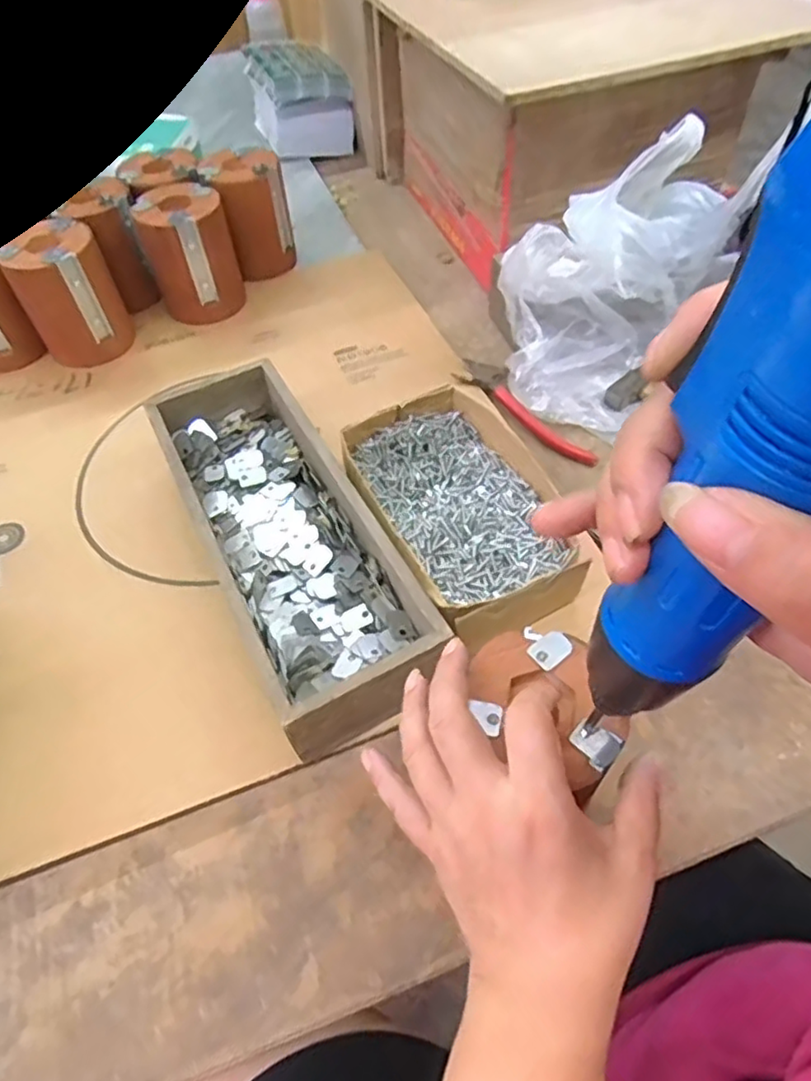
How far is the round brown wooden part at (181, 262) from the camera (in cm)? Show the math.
Endpoints: (169, 184), (208, 324)
Real size ≈ 13.8 cm
Size in the image = √((208 - 169)² + (324 - 184)²) = 145 px
Focal length ≈ 640 px
Distance = focal length × real size / size in the image = 640 × 13.8 / 145 = 60.9 cm
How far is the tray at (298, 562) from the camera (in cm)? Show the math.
Endpoints: (228, 373), (384, 723)
Real size ≈ 25.7 cm
Size in the image = √((384 - 228)² + (723 - 373)²) = 383 px
Distance = focal length × real size / size in the image = 640 × 25.7 / 383 = 42.9 cm
